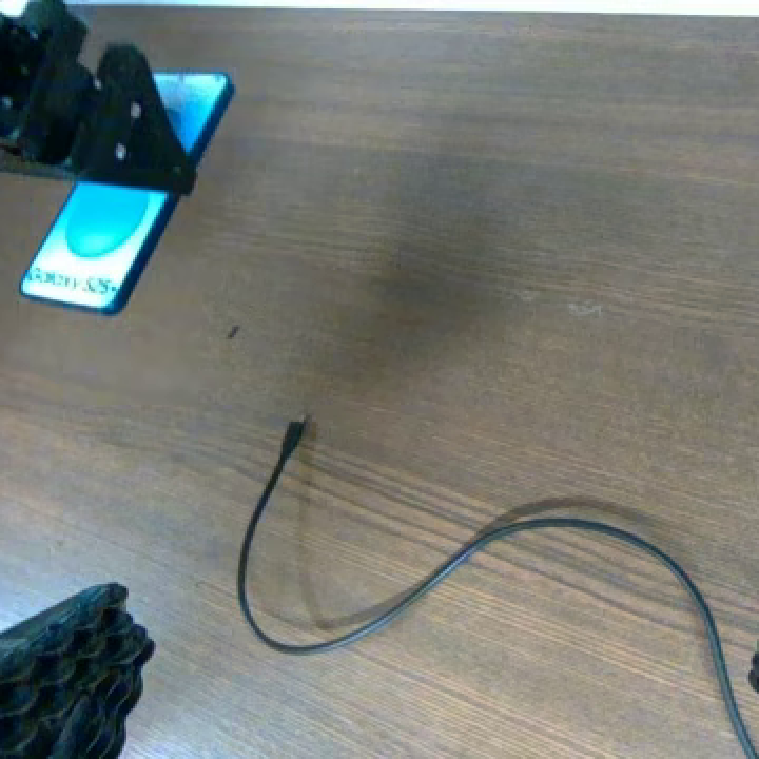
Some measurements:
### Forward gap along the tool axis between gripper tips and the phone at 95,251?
~29.1 centimeters

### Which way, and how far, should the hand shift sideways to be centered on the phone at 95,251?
20.1 centimeters to the left

